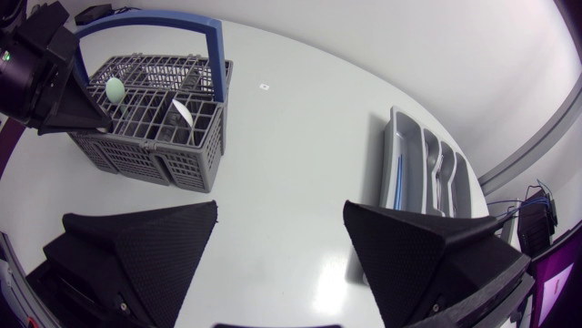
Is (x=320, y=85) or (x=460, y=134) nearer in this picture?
(x=320, y=85)

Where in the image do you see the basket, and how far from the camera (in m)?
(155, 123), 0.185 m

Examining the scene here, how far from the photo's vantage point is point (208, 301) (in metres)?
0.20

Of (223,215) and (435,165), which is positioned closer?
(223,215)

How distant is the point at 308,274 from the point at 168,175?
0.23 meters

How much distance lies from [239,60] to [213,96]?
0.29 meters

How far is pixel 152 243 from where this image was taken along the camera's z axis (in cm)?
4.9

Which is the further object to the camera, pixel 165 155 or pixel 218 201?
pixel 218 201

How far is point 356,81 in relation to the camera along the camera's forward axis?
52.0 cm

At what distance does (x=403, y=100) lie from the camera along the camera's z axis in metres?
0.54

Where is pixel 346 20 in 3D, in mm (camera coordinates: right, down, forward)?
(179, -377, 480)

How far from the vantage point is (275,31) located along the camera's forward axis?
0.57 m

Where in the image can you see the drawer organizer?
(427,169)

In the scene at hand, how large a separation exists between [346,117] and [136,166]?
1.293ft

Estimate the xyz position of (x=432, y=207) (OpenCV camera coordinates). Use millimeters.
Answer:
(301, 108, 327)

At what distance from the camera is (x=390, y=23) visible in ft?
1.43

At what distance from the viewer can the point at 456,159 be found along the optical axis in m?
0.41

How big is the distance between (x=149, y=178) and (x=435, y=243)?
305mm

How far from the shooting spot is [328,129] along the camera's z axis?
0.39m
